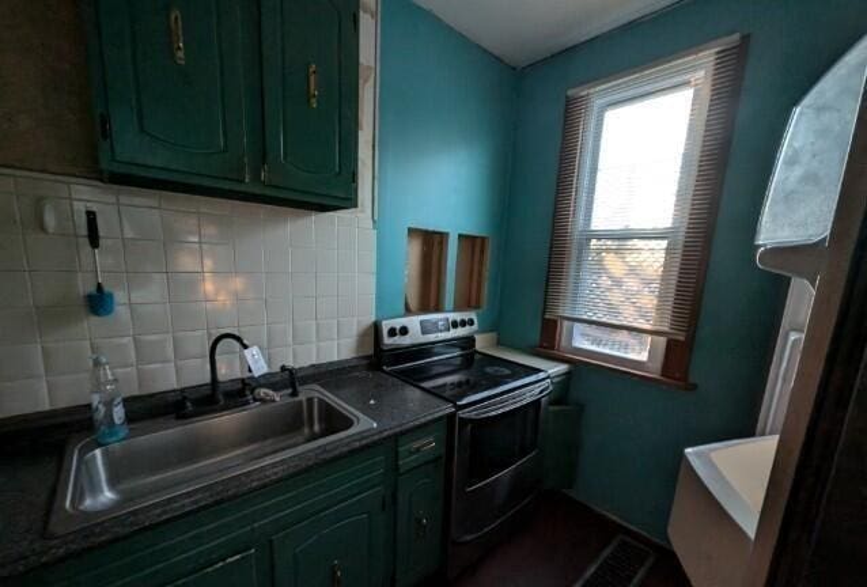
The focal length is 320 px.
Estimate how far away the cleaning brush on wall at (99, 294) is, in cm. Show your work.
Edges: (96, 211), (96, 317)
Actual size ≈ 33.6 cm
Apparent size = 317 - 211 = 106 px
Depth = focal length × actual size / apparent size = 320 × 33.6 / 106 = 101.4 cm
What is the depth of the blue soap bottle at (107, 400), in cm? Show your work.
Edges: (99, 355), (110, 444)
Actual size ≈ 28.1 cm
Apparent size = √((110 - 99)² + (444 - 355)²) = 90 px
Depth = focal length × actual size / apparent size = 320 × 28.1 / 90 = 99.9 cm
